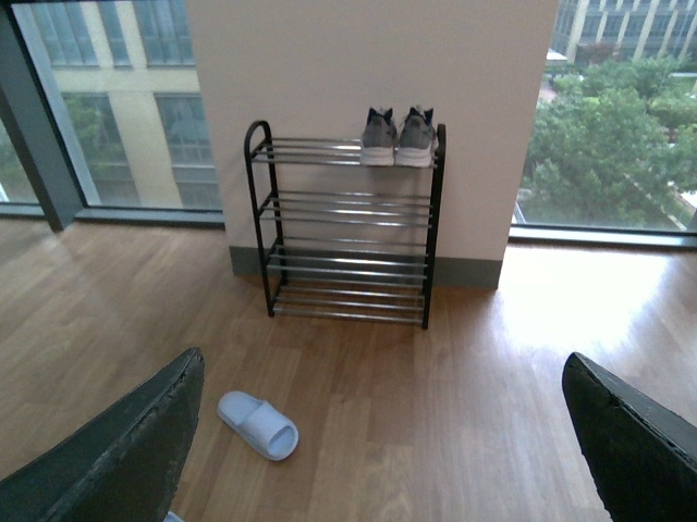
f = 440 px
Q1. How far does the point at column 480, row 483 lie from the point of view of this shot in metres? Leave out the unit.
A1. 0.87

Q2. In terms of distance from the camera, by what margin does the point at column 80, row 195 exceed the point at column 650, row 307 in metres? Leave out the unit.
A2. 0.58

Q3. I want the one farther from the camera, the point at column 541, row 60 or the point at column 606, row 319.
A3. point at column 606, row 319

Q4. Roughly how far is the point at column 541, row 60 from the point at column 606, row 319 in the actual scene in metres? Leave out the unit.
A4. 0.76

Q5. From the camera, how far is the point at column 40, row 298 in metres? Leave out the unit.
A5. 1.40

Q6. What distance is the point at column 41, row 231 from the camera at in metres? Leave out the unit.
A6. 1.81

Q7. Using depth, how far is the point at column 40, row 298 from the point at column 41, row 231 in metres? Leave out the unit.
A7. 0.56

